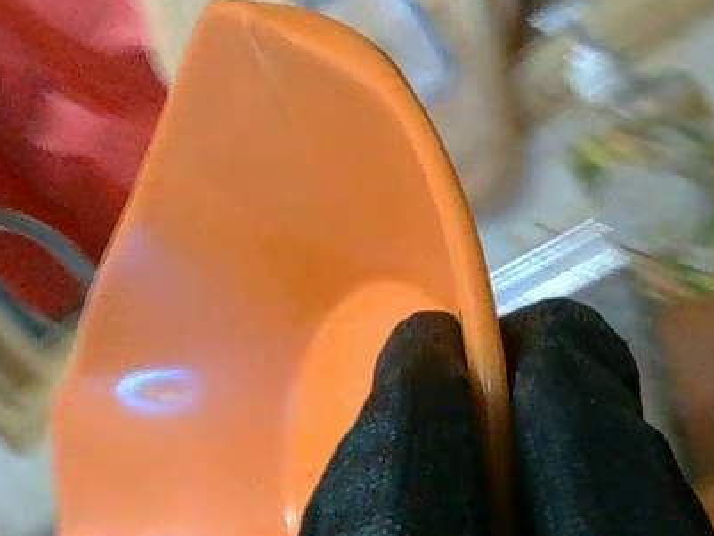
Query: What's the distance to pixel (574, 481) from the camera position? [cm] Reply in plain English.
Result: The estimated depth of pixel (574, 481) from the camera is 6.0 centimeters.
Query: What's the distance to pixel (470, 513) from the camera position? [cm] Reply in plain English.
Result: The estimated depth of pixel (470, 513) from the camera is 6.2 centimeters.
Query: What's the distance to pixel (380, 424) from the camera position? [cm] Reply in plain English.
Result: The estimated depth of pixel (380, 424) from the camera is 7.0 centimeters.
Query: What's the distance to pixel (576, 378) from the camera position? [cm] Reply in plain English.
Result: The estimated depth of pixel (576, 378) from the camera is 7.0 centimeters.
